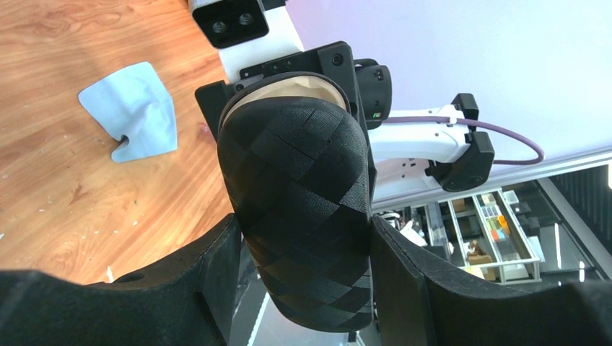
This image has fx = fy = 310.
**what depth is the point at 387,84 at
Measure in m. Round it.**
0.30 meters.

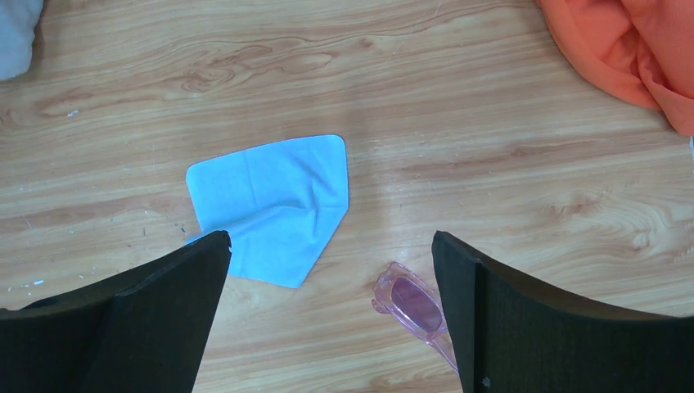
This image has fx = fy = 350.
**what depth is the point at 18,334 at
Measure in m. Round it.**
0.05 meters.

